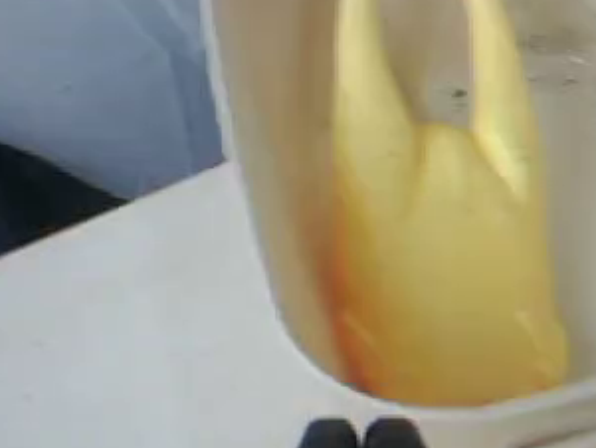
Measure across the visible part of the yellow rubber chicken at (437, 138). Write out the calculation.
Actual span ≈ 7.3 cm
Edges: (333, 152), (535, 126)
Span in the image = sqrt((535 - 333)^2 + (152 - 126)^2) = 204 px
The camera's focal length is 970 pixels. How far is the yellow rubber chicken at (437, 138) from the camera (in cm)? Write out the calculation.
Depth = focal length * actual span / span in the image = 970 * 7.3 / 204 = 34.7 cm
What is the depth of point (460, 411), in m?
0.227
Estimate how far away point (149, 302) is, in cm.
44.1
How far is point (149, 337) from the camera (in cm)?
43.0
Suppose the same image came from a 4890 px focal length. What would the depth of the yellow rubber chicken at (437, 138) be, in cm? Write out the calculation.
Depth = focal length * actual span / span in the image = 4890 * 7.3 / 204 = 175.0 cm
